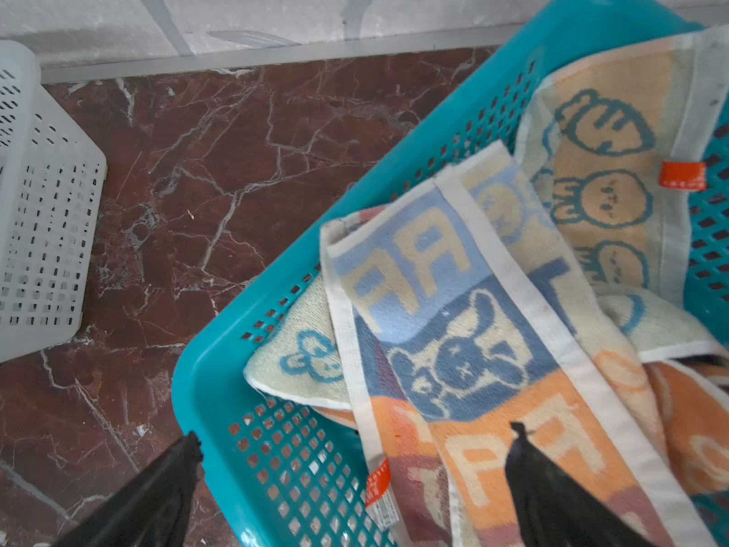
Input: Estimate how far from the lens pixel (108, 447) is.
a. 0.147 m
b. 0.284 m
c. 0.039 m
d. 0.076 m
Output: b. 0.284 m
Input: Give me the range from the camera to pixel (289, 432).
a. 0.223 m
b. 0.337 m
Output: a. 0.223 m
Input: At what distance from the camera does pixel (213, 187) appear?
a. 0.144 m
b. 0.097 m
c. 0.314 m
d. 0.212 m
Output: c. 0.314 m
Input: how far pixel (213, 187) from pixel (289, 432)
a. 0.238 m
b. 0.133 m
c. 0.757 m
d. 0.424 m
Output: a. 0.238 m
